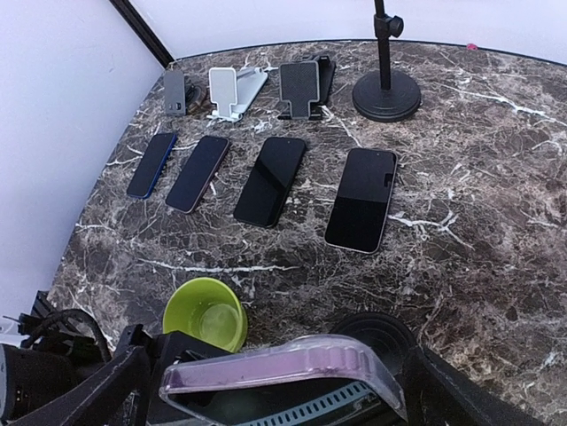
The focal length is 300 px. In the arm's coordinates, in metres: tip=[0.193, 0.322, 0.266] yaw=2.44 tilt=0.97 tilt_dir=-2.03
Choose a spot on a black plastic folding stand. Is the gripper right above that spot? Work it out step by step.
Black plastic folding stand: at (306, 80)
Where the gripper would land: (276, 368)
Gap right in the picture ≈ -0.019 m (measured in the arm's xy plane; from this camera angle, the point appears right of the landing spot)
Gap up in the picture ≈ 0.396 m
Picture right, in the arm's axes = (cos(yaw), sin(yaw)) = (cos(2.44), sin(2.44)) = (-0.764, 0.645)
Picture up, in the arm's axes = (-sin(yaw), cos(yaw)) = (-0.645, -0.764)
Move = gap right · picture right + gap up · picture up = -0.019 · (-0.764, 0.645) + 0.396 · (-0.645, -0.764) = (-0.241, -0.315) m
New position = tip + move = (0.193, 0.322) + (-0.241, -0.315) = (-0.048, 0.007) m
Length of the move = √((-0.241)² + (-0.315)²) = 0.397 m
Lined up (within 0.02 m)? 0.397 ≥ 0.02, so no
